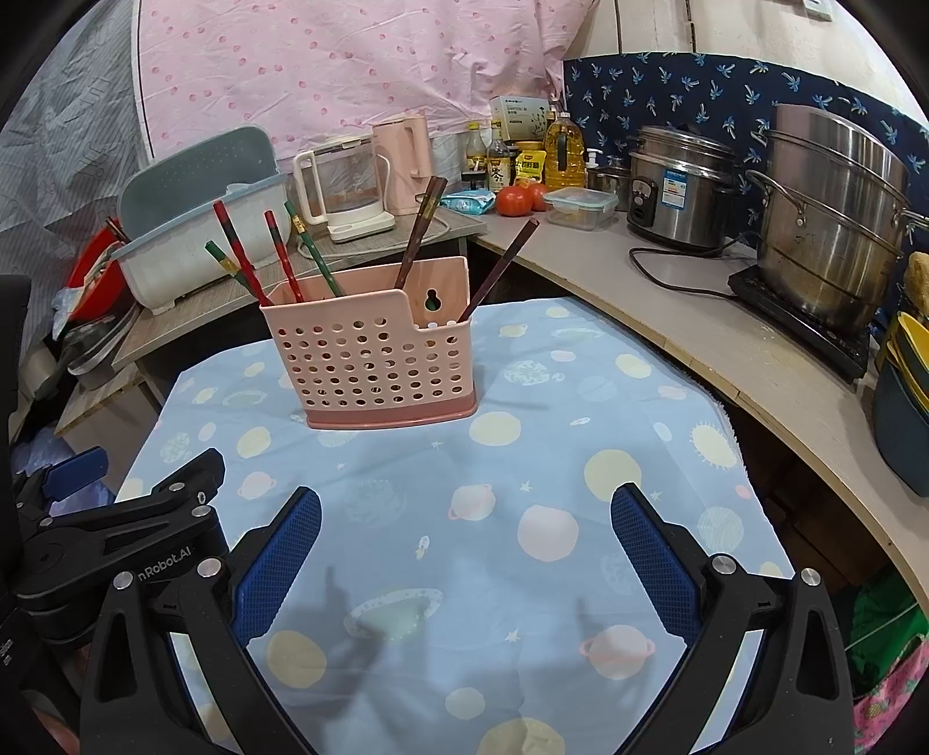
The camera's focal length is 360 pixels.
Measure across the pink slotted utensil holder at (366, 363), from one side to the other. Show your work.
Actual size ≈ 15.7 cm
Edges: (361, 268), (381, 427)
Size in pixels = √((381 - 361)² + (427 - 268)²) = 160 px
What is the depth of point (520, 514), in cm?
27.2
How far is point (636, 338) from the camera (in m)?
0.454
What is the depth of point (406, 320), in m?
0.285
